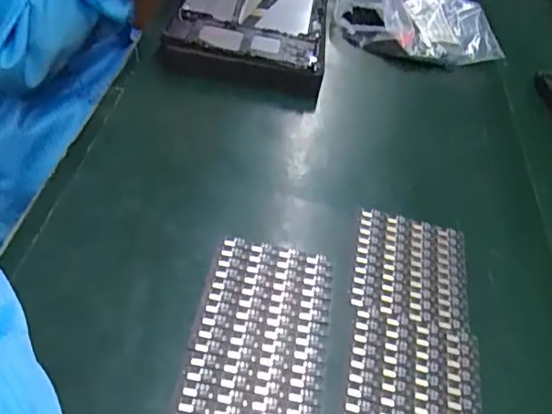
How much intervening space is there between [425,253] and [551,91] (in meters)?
0.318

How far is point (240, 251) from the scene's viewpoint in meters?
0.423

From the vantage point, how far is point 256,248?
16.83 inches

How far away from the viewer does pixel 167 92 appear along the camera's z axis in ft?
1.859

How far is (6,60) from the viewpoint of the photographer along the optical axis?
609 mm

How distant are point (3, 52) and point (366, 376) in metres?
0.491

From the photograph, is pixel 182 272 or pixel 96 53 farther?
pixel 96 53

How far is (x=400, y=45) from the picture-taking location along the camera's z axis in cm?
68.3

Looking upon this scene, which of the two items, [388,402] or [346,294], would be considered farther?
[346,294]

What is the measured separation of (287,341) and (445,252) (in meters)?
0.157

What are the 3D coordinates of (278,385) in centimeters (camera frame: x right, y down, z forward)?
(0.1, 10.5, 34.9)

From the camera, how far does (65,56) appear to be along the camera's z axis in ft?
2.208

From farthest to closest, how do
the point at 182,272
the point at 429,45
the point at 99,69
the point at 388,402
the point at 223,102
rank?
1. the point at 99,69
2. the point at 429,45
3. the point at 223,102
4. the point at 182,272
5. the point at 388,402

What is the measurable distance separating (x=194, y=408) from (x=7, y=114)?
475mm

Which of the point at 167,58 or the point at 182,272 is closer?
the point at 182,272

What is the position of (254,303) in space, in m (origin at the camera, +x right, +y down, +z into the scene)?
(-0.014, 0.064, 0.391)

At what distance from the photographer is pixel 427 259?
45.2 centimetres

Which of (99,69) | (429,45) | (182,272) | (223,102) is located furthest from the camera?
(99,69)

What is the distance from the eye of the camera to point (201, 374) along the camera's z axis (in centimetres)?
34.6

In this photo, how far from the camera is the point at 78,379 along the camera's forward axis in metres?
0.325

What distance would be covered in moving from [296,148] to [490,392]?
0.268 meters

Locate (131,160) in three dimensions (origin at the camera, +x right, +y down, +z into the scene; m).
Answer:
(-0.118, -0.038, 0.481)

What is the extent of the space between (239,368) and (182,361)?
3.5 cm
